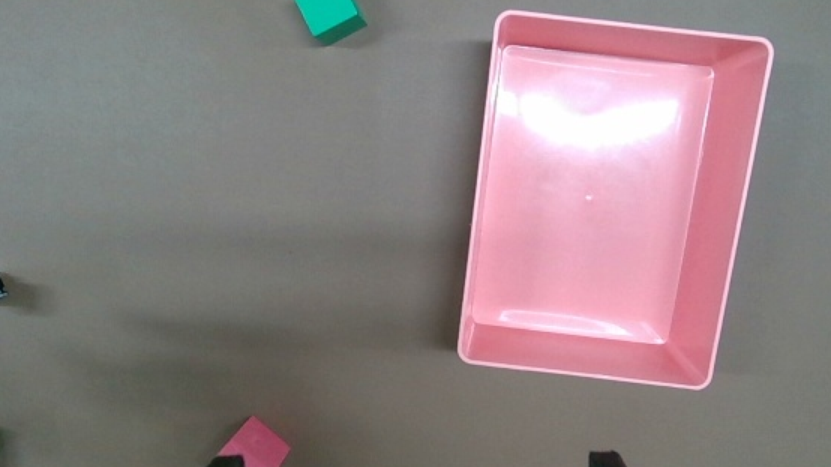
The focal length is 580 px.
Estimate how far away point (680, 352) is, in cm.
60.4
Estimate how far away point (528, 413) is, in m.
0.66
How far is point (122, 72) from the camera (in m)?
0.62
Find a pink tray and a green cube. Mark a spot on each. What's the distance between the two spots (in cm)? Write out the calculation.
Pink tray: pixel (621, 126), depth ≈ 60.2 cm
Green cube: pixel (327, 6), depth ≈ 54.8 cm
Gap across the image ≈ 31.1 cm
Depth gap = 60.2 − 54.8 = 5.4 cm
Total distance = √(gap across the image² + depth gap²) = √(31.1² + 5.4²) = 31.6 cm
